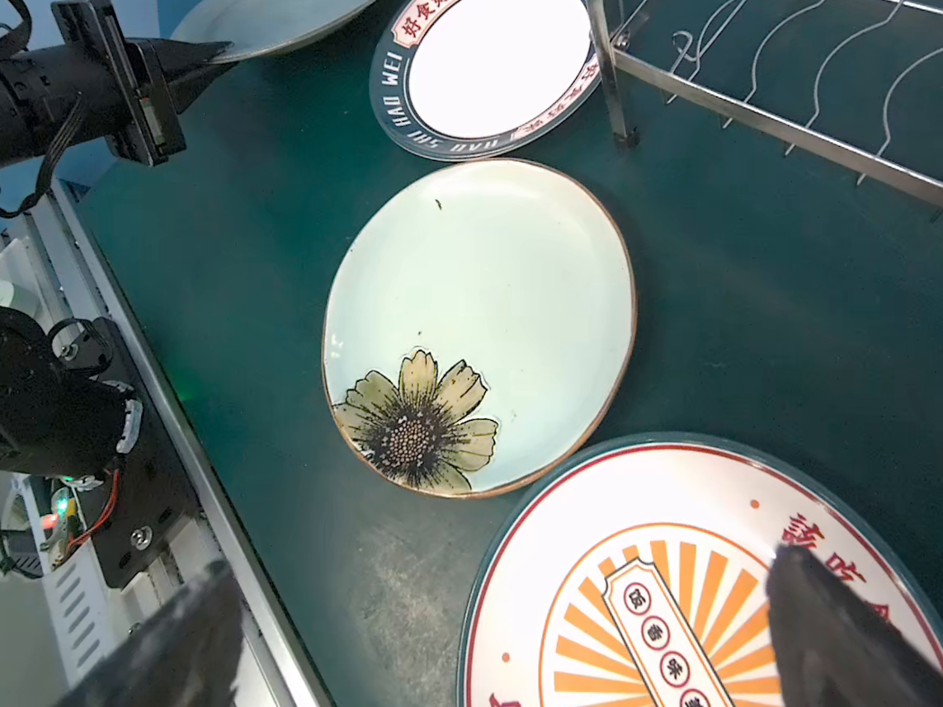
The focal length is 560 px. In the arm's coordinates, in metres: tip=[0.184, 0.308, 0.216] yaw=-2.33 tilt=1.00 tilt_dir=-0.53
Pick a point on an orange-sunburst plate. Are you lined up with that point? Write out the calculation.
Orange-sunburst plate: at (661, 638)
Where the gripper would land if lowered straight down: (625, 600)
Gap right in the image ~ 0.014 m
Gap up in the image ~ -0.014 m
Image right, in the arm's axes = (cos(yaw), sin(yaw)) = (cos(-2.33), sin(-2.33)) = (-0.688, -0.725)
Image up, in the arm's axes = (-sin(yaw), cos(yaw)) = (0.725, -0.688)
Move = gap right * image right + gap up * image up = 0.014 * (-0.688, -0.725) + (-0.014) * (0.725, -0.688) = (-0.020, -0.001) m
New position = tip + move = (0.184, 0.308) + (-0.020, -0.001) = (0.164, 0.307) m
Distance to move = sqrt((-0.020)**2 + (-0.001)**2) = 0.02002 m
Lined up (within 0.02 m)? 0.02002 >= 0.02, so no
